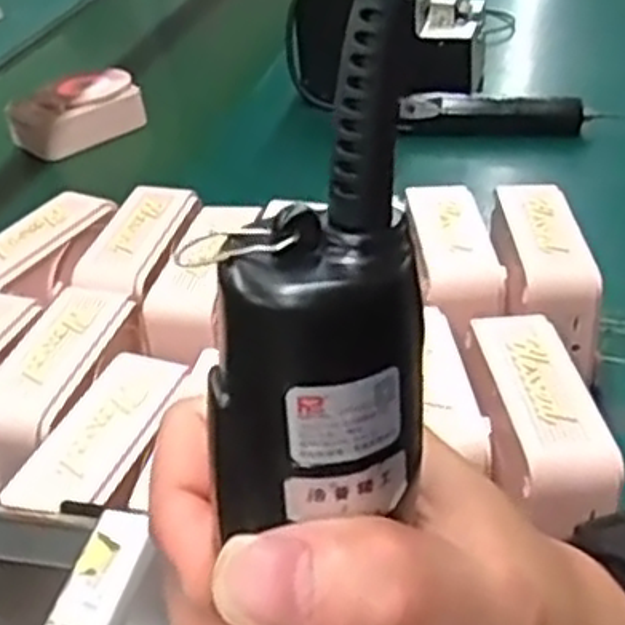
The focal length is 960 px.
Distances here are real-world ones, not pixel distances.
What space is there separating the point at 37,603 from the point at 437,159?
2.048 feet

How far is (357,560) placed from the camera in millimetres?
174

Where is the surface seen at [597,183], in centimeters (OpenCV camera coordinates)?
(24.6, -11.2, 82.1)

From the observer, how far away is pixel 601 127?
0.898m

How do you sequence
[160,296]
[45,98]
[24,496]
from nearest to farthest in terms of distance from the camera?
[24,496] < [160,296] < [45,98]

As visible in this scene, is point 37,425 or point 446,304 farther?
point 446,304

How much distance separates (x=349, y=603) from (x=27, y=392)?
0.359 metres

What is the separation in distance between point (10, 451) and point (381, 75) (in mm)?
380

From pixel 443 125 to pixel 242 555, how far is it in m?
0.802

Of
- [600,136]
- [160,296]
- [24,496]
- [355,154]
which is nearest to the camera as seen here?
[355,154]

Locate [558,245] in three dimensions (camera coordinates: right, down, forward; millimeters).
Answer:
(147, -40, 572)

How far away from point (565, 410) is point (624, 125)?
0.532 metres

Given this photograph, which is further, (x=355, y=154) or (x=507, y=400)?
(x=507, y=400)

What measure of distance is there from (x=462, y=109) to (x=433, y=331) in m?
0.454

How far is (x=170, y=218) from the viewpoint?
2.118 feet

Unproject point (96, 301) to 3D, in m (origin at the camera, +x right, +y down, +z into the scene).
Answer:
(-0.125, -0.007, 0.560)

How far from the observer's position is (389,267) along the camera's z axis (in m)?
0.171

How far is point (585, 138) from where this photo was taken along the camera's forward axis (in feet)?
2.950

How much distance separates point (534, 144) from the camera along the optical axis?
2.965ft

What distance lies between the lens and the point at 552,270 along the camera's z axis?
558 millimetres

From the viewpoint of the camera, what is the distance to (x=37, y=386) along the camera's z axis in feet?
1.642

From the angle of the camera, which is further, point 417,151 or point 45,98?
point 45,98

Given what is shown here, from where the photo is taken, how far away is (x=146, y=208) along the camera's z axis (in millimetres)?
646
